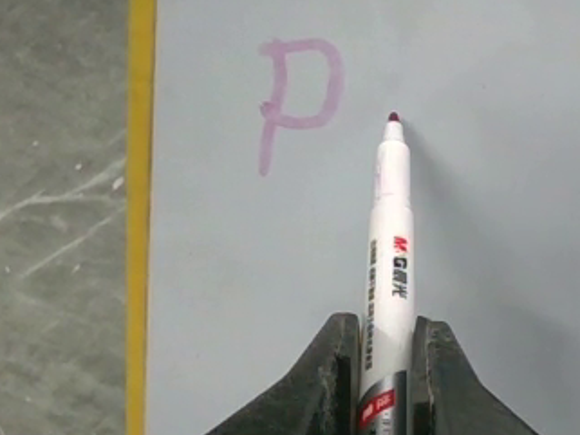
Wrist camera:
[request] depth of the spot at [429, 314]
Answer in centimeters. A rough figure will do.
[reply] I'd estimate 24 centimeters.
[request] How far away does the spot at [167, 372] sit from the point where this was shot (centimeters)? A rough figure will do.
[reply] Looks like 27 centimeters.
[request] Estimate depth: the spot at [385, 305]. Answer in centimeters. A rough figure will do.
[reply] Maybe 14 centimeters.
